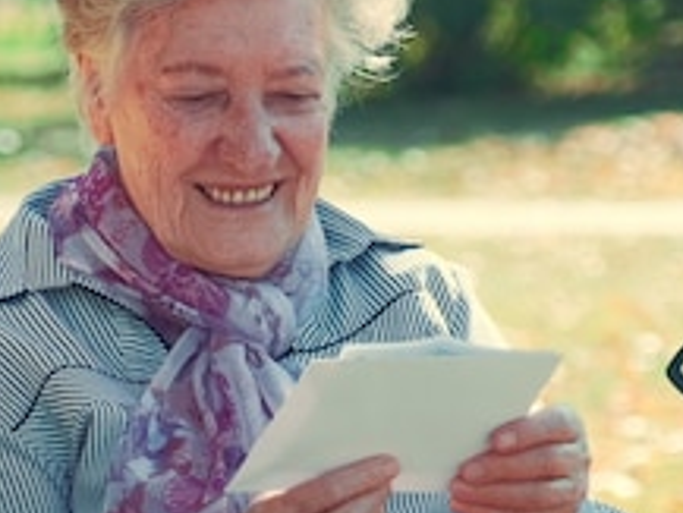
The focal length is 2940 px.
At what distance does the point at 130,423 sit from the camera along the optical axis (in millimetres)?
2953

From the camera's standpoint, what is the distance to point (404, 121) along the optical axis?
790 inches

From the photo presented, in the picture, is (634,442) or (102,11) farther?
(634,442)

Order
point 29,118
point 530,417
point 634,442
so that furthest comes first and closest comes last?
point 29,118 → point 634,442 → point 530,417

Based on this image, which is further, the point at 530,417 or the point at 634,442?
the point at 634,442

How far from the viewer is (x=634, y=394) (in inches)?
374

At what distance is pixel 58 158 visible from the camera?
58.5ft

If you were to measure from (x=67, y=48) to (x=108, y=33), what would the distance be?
0.08m

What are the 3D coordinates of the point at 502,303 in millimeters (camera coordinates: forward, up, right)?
(11505, -184, 625)

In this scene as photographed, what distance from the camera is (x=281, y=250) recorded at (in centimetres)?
310

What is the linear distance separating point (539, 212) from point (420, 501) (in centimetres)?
1173

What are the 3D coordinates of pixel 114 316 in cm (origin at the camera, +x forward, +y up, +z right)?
(304, -6, -24)

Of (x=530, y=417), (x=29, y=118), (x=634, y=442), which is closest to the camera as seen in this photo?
(x=530, y=417)

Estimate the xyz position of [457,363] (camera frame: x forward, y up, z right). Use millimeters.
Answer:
(2576, -94, 102)

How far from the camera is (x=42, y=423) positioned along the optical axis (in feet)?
9.70

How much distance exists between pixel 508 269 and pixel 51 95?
1051 cm

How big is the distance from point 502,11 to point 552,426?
19.3 m

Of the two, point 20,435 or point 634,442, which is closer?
point 20,435

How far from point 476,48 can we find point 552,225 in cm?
777

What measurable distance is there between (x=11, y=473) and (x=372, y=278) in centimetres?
51

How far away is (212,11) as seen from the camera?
9.89ft

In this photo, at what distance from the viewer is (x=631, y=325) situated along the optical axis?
10920mm

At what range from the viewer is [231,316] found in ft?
9.91
